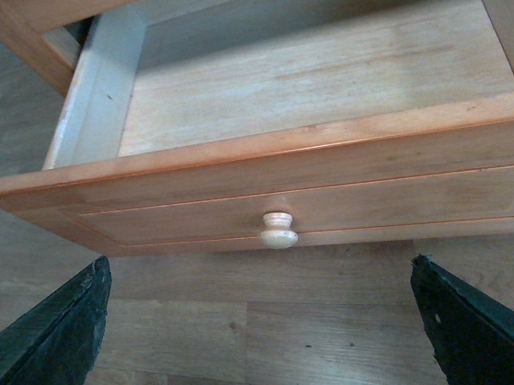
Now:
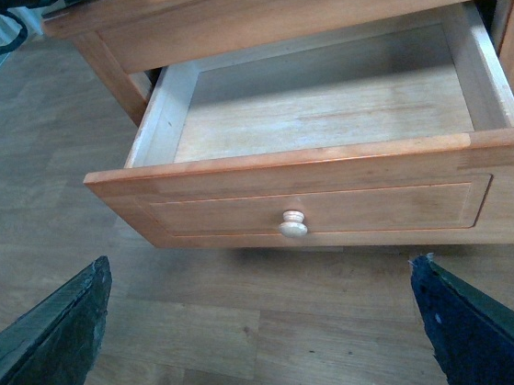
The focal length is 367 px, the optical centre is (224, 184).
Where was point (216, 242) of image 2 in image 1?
[181, 249]
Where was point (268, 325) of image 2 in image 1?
[256, 319]
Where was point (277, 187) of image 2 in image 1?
[251, 186]
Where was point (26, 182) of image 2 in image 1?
out of view
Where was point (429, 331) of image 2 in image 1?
on the gripper
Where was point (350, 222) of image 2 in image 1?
[356, 220]
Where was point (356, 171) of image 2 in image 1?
[370, 157]
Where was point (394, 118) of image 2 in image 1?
[402, 67]
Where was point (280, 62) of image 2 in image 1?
[247, 4]
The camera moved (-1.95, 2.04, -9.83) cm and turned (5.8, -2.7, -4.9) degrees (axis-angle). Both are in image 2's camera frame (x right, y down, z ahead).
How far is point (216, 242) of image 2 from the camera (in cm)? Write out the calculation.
Match in image 1: (181, 249)
Lens distortion: small
With the camera's turn undone = (181, 249) rotated by (-5.8, 2.7, 4.9) degrees = (191, 284)
Shift in y = 284 - 242 = 42 px
Pixels from centre = 284 - 184 = 100 px
Depth = (focal length * move down - pixels from centre * move ahead) / shift = (367 * 2.04 - 100 * (-9.83)) / 42 = (748.68 - (-983)) / 42 = 1731.68 / 42 = 41.2 cm
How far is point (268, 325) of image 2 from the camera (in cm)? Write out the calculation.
Match in image 1: (256, 319)
Lens distortion: small
With the camera's turn undone = (256, 319) rotated by (-5.8, 2.7, 4.9) degrees = (261, 367)
Shift in y = 367 - 325 = 42 px
Pixels from centre = 367 - 184 = 183 px
Depth = (focal length * move down - pixels from centre * move ahead) / shift = (367 * 2.04 - 183 * (-9.83)) / 42 = (748.68 - (-1798.89)) / 42 = 2547.57 / 42 = 60.7 cm
